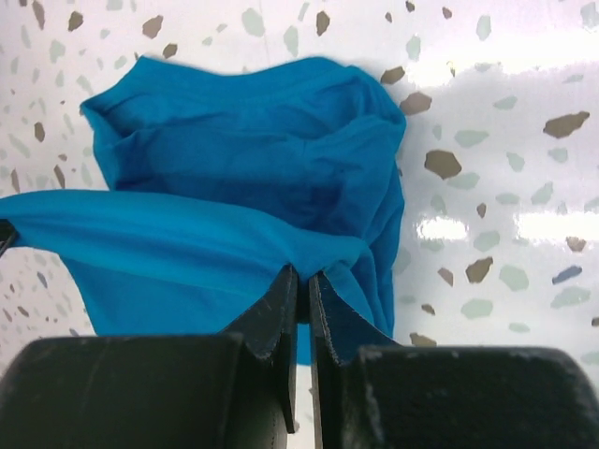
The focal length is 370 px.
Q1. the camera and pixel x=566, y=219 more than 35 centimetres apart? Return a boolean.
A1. false

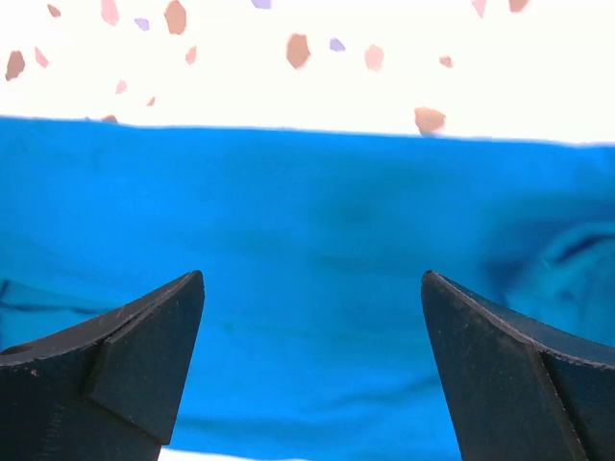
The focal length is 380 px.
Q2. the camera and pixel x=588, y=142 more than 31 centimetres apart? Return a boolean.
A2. false

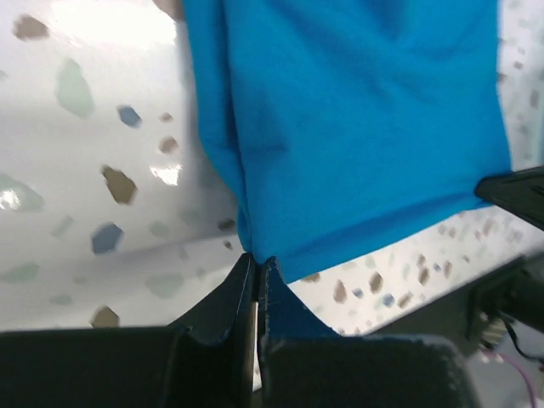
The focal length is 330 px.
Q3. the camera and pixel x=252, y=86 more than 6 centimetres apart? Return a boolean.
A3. true

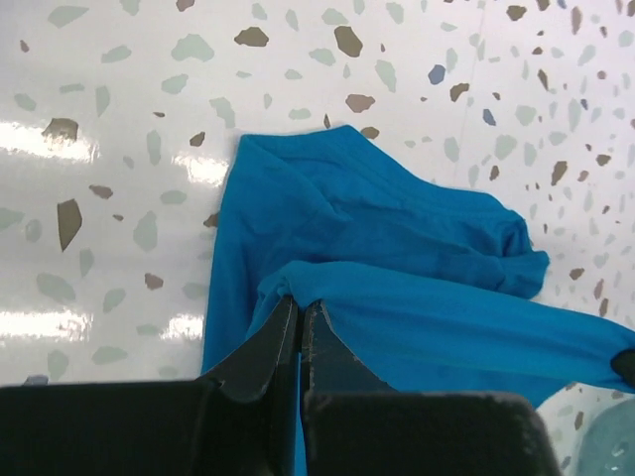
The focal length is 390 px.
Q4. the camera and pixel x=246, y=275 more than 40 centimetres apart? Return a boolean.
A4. false

